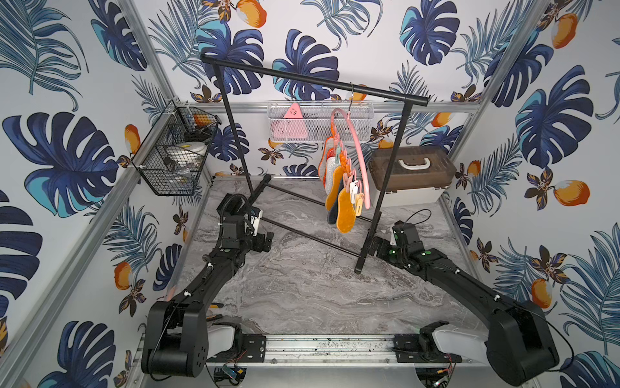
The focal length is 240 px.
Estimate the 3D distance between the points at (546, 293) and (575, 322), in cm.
8.8
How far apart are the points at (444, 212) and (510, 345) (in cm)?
80.7
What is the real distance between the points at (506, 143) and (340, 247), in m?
0.696
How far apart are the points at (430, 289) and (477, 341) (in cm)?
38.7
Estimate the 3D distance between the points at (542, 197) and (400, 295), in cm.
52.3
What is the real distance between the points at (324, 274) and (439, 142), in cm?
79.5
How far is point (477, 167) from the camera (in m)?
0.993
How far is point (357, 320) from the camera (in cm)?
81.8
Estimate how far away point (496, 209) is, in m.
0.880
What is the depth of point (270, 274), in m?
0.921
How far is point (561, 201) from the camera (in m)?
0.644
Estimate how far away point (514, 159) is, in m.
0.807
